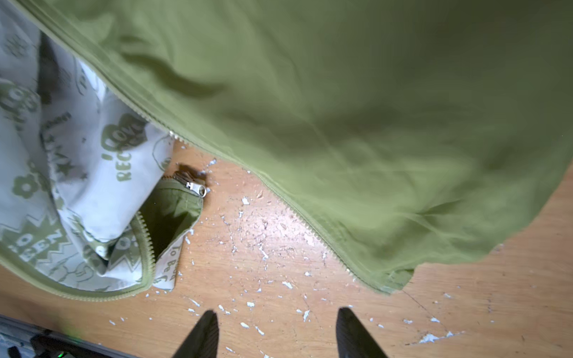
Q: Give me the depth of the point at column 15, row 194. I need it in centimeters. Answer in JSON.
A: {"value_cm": 15.6}
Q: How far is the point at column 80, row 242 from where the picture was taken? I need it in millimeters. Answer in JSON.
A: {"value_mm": 167}
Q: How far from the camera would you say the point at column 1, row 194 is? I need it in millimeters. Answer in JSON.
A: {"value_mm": 150}
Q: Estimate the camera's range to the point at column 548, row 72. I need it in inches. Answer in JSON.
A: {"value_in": 4.8}
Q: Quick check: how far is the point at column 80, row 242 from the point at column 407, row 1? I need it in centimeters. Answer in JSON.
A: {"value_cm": 25.3}
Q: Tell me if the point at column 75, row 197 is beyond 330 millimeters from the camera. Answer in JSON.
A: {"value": false}
